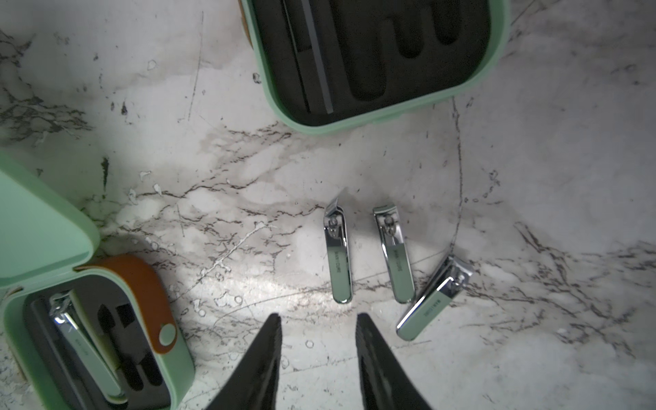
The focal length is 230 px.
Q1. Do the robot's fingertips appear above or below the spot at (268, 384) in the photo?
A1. The robot's fingertips appear above the spot at (268, 384) in the photo.

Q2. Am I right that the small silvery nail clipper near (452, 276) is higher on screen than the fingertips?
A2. Yes.

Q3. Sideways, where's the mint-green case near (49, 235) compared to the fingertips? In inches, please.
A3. Estimate: 6.0 inches to the left.

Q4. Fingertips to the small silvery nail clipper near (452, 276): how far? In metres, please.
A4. 0.075 metres away.

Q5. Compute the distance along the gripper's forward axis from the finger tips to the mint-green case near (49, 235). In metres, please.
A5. Roughly 0.042 metres ahead of the tips.

